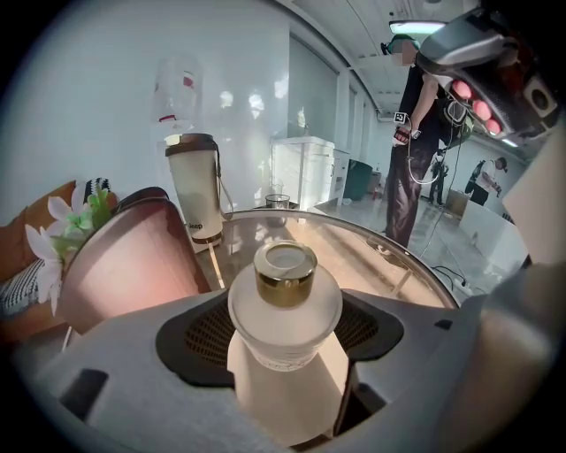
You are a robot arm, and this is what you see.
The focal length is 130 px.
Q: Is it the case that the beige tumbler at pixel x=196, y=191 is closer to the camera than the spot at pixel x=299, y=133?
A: Yes
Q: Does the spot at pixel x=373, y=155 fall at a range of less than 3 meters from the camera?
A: No
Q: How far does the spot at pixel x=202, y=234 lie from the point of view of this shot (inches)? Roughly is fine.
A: 9 inches
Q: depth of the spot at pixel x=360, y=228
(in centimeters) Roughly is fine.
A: 31 centimeters
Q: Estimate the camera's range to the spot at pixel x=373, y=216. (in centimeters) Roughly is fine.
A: 163 centimeters
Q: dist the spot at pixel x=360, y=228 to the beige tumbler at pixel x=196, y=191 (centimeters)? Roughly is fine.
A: 36 centimeters
